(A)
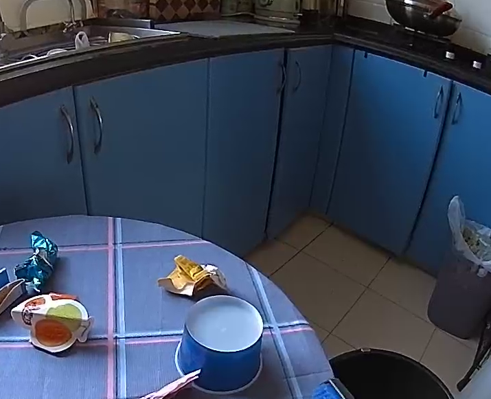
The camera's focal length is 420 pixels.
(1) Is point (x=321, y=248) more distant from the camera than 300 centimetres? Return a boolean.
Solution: False
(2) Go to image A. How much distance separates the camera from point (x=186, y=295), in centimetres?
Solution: 46.0 centimetres or so.
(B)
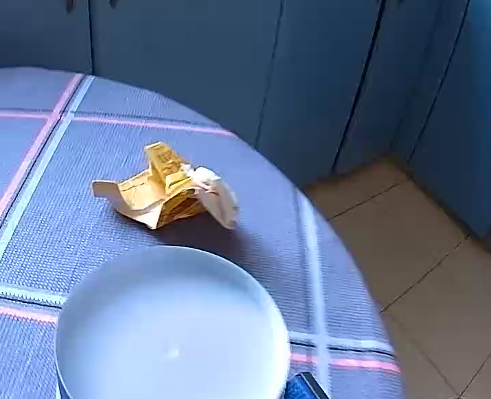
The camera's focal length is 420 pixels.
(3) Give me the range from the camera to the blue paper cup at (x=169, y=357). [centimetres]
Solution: Close to 11.2 centimetres.
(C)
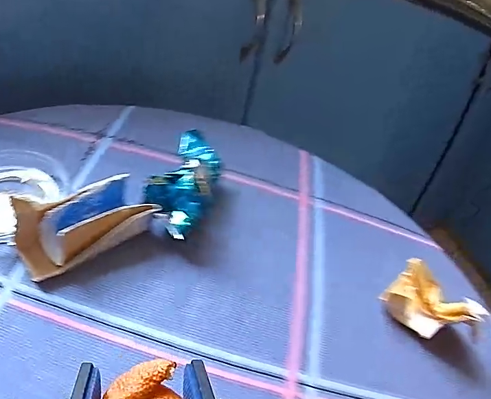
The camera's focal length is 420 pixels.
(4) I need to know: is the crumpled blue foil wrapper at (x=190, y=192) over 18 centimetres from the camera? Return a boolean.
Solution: True
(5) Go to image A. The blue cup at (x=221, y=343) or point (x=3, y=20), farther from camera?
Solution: Point (x=3, y=20) is the farther one.
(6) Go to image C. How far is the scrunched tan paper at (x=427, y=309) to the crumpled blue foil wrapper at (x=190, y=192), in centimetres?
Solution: They're about 17.2 centimetres apart.
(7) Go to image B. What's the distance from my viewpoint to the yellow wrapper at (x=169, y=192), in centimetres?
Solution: Estimated at 21.0 centimetres.
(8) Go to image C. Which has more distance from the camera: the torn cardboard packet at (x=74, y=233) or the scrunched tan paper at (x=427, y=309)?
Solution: The scrunched tan paper.
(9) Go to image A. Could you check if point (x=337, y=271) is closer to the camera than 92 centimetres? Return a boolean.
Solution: False
